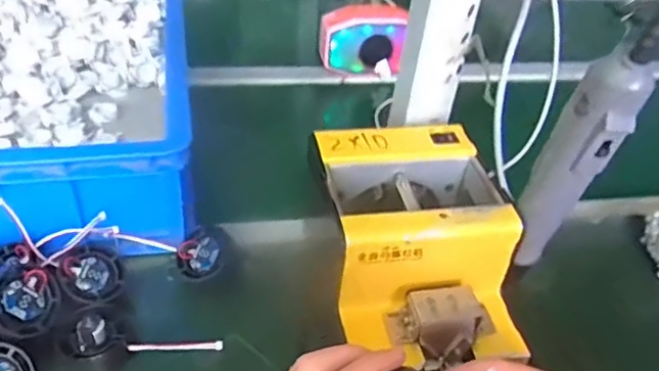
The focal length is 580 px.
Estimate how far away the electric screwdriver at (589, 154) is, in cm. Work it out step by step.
Edge pixels: (641, 64), (515, 265)
Real size parallel to the image plane ≈ 14.8 cm
Apparent size = √((641 - 515)² + (265 - 64)²) = 237 px
Distance = focal length × real size / apparent size = 580 × 14.8 / 237 = 36.2 cm
